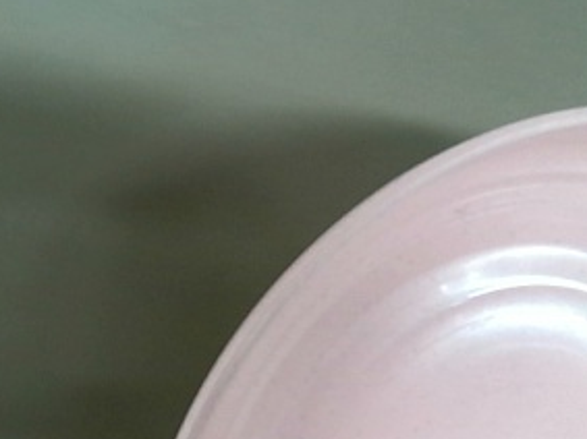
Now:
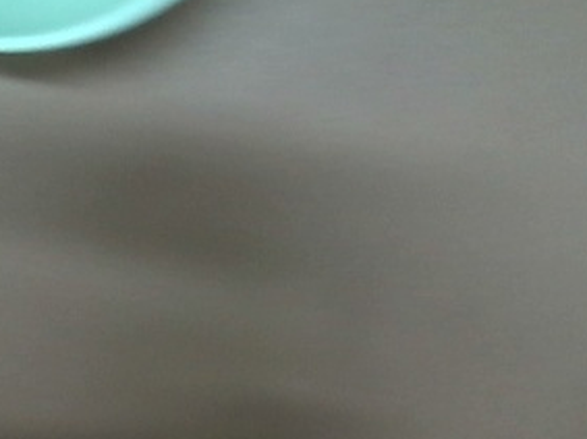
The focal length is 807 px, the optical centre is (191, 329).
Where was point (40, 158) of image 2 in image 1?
[221, 13]
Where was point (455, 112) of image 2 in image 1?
out of view
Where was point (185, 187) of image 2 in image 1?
[350, 41]
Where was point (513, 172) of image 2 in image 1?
out of view
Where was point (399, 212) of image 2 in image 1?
[532, 62]
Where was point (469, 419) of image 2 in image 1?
hidden
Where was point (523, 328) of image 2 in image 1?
out of view
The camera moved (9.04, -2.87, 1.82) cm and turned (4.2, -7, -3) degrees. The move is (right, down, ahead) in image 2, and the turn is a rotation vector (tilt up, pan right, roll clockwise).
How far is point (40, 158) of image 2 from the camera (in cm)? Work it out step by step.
Same point in image 1: (221, 13)
Lens distortion: small
Without the rotation = (221, 13) rotated by (-4.2, 7, 3) degrees = (334, 80)
Disparity in x = 334 - 40 = 294 px
Pixels from centre = 334 - 191 = 143 px
Depth = (focal length × move right - pixels from centre × move ahead) / disparity = (807 × 9.04 - 143 × 1.82) / 294 = (7295.28 - 260.26) / 294 = 7035.02 / 294 = 23.9 cm
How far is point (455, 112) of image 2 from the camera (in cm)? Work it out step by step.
Same point in image 1: out of view, so can't triangulate
Estimated depth ≈ 23.6 cm
